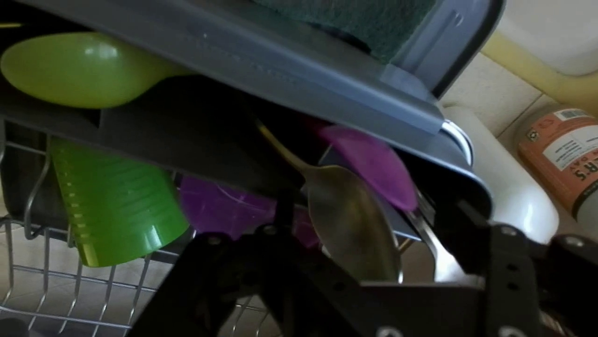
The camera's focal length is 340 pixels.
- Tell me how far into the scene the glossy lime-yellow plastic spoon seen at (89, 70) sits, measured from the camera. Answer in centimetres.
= 12.1
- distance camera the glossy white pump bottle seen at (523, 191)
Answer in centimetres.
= 23.0
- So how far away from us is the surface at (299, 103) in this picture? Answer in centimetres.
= 13.6
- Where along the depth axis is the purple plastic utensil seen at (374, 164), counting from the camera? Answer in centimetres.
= 11.6
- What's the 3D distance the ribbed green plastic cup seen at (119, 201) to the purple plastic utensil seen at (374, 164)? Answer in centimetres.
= 17.6
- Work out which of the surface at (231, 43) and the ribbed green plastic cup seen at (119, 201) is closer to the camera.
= surface at (231, 43)
